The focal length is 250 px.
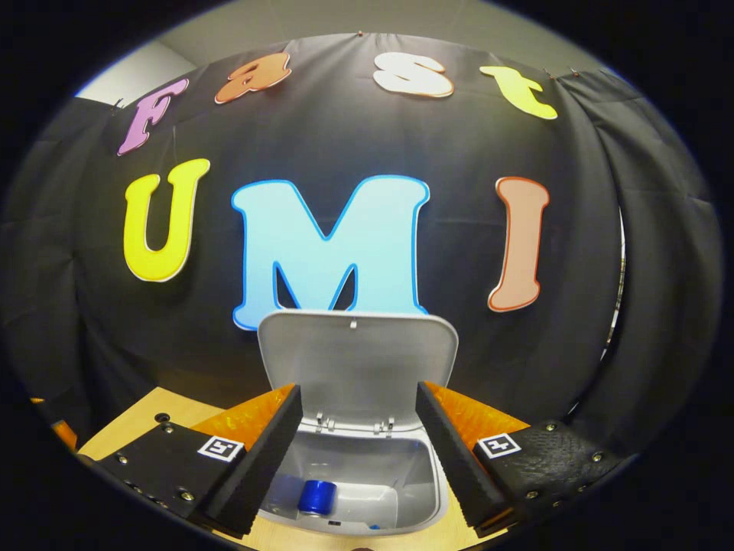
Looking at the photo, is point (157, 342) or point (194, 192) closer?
point (194, 192)

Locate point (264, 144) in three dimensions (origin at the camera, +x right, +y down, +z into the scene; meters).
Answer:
(-0.194, -0.292, 0.384)

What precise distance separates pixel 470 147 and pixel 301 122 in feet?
1.078

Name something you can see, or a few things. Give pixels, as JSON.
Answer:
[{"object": "wooden bench", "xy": [118, 440]}, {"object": "garbage bin", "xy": [428, 497]}, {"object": "blue pop can", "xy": [316, 497]}]

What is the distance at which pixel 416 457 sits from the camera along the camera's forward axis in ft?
0.788

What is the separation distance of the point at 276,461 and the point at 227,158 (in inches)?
21.17

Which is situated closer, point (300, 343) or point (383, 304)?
point (300, 343)

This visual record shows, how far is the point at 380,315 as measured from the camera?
20.0 centimetres

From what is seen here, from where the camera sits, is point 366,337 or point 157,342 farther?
point 157,342

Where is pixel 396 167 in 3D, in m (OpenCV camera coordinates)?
(0.052, -0.212, 0.386)

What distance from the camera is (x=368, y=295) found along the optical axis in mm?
398

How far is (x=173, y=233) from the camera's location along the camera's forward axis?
39.0 centimetres

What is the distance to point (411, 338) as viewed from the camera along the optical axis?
0.202 meters

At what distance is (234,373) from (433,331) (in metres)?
0.473

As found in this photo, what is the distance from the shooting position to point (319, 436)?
0.803 feet

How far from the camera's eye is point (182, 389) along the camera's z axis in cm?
47.8

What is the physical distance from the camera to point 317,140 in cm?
38.3

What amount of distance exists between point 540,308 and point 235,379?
0.707 meters
